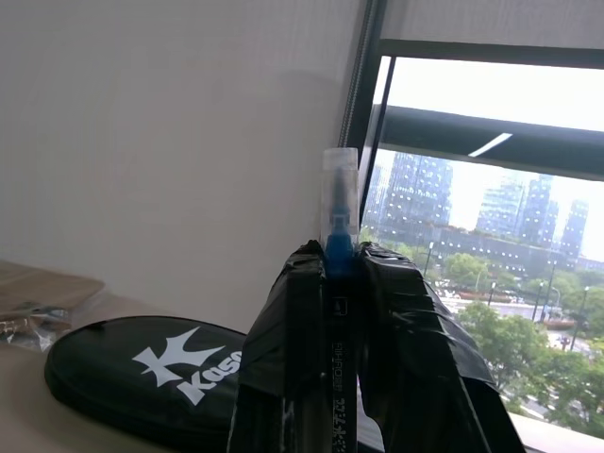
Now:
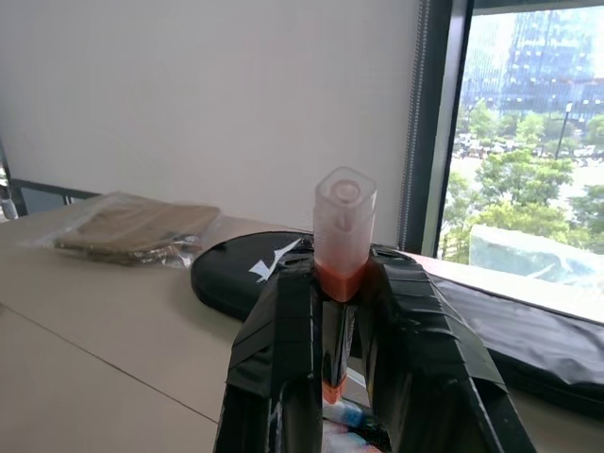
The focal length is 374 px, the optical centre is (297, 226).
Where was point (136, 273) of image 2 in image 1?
out of view
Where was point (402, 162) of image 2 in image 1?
hidden
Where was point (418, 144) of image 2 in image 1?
hidden
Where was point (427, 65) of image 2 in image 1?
hidden
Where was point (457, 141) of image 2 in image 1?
hidden
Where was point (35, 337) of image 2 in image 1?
out of view
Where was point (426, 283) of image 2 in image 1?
on the gripper
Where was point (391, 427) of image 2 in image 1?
on the gripper
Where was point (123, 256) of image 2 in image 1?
out of view
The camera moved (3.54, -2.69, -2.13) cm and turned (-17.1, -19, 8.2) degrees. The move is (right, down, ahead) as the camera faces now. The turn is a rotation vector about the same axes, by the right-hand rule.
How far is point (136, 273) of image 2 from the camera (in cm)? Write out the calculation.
Match in image 1: out of view, so can't triangulate
Estimated depth: about 53.8 cm
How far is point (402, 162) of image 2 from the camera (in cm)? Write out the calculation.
Match in image 1: hidden, so can't triangulate
Estimated depth: about 66.9 cm
